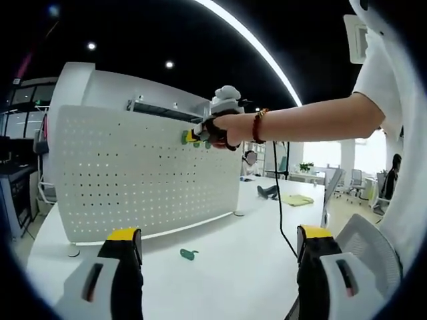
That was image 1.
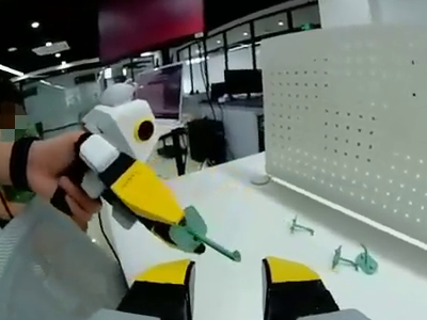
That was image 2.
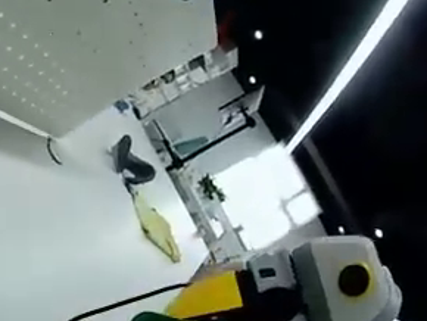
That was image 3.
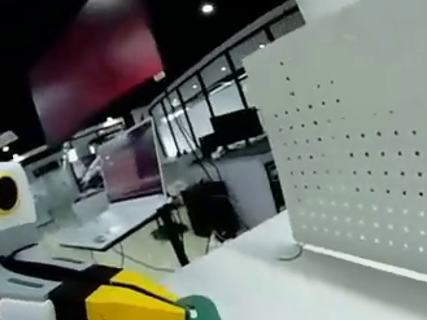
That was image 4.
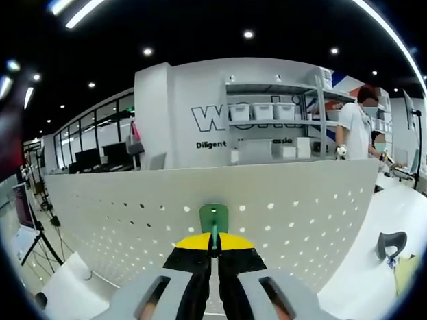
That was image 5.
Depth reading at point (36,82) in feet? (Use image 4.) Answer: 2.7 feet.
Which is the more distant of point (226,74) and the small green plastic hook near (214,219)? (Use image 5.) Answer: Point (226,74).
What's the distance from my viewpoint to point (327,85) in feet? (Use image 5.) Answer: 5.4 feet.
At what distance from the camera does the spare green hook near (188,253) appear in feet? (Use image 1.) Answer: 1.0 feet.
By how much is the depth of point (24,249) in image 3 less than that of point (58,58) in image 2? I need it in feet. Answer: 13.4 feet.
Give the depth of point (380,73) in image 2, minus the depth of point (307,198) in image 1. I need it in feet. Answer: -1.9 feet.
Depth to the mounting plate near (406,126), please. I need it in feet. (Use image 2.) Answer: 0.9 feet.
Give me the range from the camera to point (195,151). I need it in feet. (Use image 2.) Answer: 9.9 feet.
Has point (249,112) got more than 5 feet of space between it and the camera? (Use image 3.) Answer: Yep.
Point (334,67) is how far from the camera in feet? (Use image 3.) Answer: 11.4 feet.
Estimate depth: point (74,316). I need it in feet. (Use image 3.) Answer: 1.1 feet.
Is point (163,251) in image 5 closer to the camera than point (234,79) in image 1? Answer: Yep.
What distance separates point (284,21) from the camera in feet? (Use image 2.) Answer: 11.3 feet.
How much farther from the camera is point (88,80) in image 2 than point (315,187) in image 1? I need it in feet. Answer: 11.6 feet.
